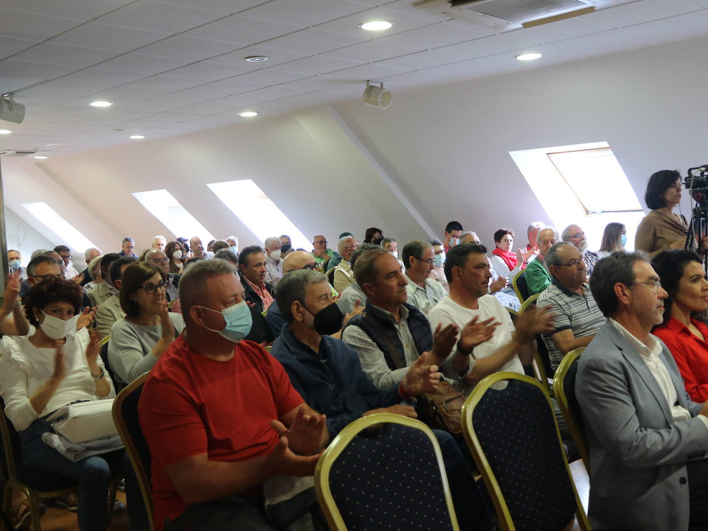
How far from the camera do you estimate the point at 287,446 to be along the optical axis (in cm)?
179

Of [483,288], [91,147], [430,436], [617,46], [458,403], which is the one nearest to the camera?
[430,436]

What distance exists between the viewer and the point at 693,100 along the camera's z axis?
6.55m

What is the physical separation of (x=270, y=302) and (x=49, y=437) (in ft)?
7.83

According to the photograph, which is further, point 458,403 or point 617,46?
point 617,46

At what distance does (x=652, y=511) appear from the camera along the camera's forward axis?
2.02 m

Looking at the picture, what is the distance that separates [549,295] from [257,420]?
1.94 m

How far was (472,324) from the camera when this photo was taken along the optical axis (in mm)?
2741

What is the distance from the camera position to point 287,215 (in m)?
11.8

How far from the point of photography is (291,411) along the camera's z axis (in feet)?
7.02

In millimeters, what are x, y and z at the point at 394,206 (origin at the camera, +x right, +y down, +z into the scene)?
(576, -835, 9887)

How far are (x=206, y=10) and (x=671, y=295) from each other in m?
3.55

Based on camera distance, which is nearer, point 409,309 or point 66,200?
point 409,309

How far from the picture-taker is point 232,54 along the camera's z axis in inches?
239

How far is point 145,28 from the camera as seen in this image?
202 inches

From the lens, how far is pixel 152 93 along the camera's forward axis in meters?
7.74

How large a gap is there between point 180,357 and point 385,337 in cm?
112

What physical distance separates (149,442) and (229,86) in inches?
245

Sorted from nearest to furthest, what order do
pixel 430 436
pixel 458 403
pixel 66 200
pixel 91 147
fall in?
pixel 430 436 → pixel 458 403 → pixel 91 147 → pixel 66 200

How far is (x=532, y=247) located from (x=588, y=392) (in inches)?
229

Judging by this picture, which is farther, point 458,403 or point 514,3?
point 514,3

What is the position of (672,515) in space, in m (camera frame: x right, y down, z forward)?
(0.92, 0.72, 2.01)

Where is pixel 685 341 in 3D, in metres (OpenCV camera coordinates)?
(1.22, 0.28, 2.55)
